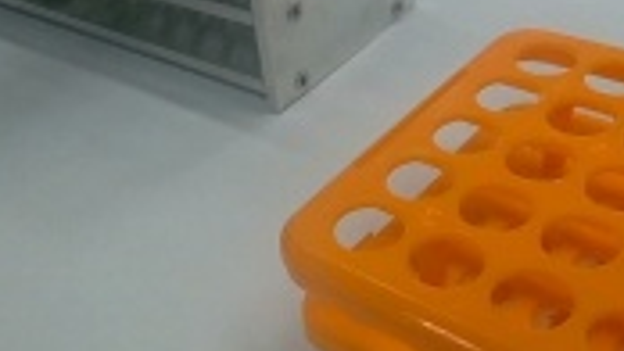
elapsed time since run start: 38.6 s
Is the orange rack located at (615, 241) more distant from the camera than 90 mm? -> Yes.
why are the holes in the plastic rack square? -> They aren't, they're round.
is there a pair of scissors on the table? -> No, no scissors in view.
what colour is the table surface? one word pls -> White
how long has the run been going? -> It's been going for 38.6 s.
